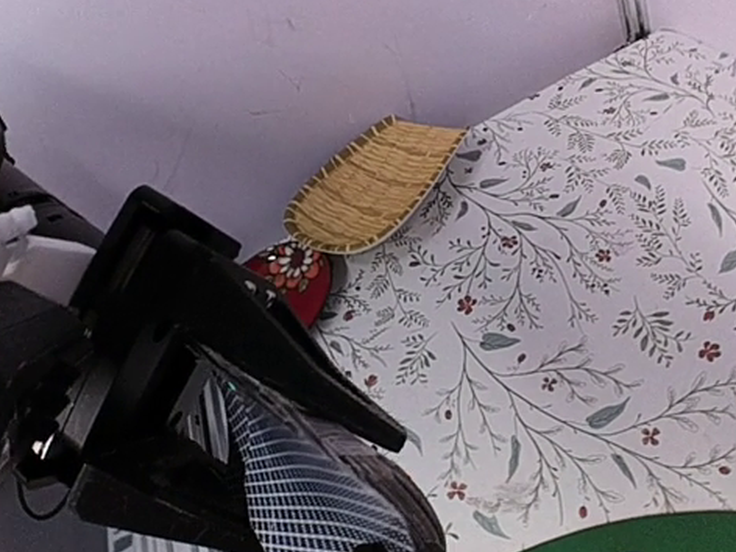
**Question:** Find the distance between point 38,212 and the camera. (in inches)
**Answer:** around 6.3 in

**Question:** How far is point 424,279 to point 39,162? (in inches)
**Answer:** around 18.4 in

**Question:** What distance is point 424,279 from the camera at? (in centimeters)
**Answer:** around 49.2 cm

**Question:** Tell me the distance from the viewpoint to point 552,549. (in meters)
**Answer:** around 0.292 m

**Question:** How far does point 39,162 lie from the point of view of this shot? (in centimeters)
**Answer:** around 54.2 cm

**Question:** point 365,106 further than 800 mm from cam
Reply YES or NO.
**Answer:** NO

